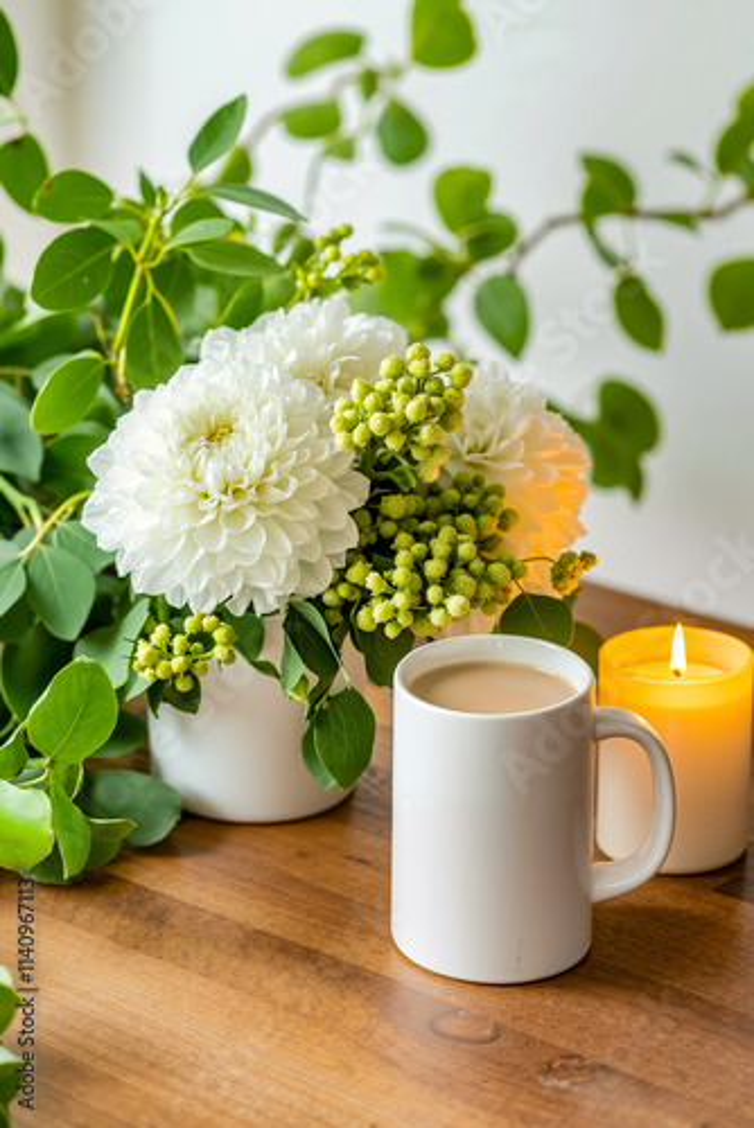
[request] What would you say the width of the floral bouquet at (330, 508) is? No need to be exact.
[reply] 228 mm
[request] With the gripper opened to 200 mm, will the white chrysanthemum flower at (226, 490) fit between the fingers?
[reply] Yes
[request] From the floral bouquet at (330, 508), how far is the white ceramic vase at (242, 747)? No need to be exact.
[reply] 154 mm
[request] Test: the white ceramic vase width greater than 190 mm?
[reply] No
